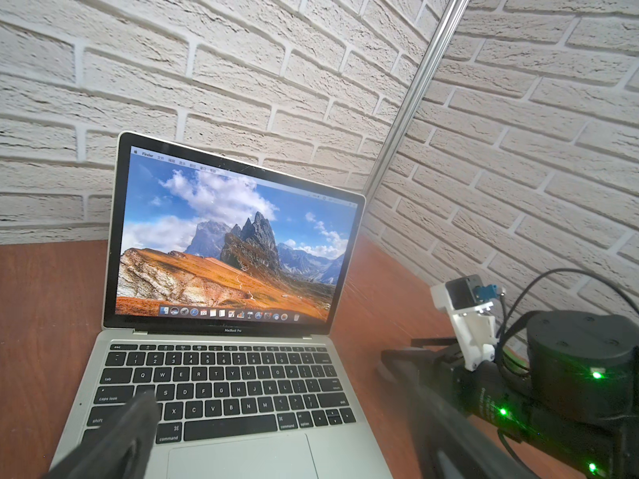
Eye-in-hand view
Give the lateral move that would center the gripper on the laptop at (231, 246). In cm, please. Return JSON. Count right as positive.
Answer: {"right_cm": -6.8}
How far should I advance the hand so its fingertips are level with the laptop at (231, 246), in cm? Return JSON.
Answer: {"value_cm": 23.9}
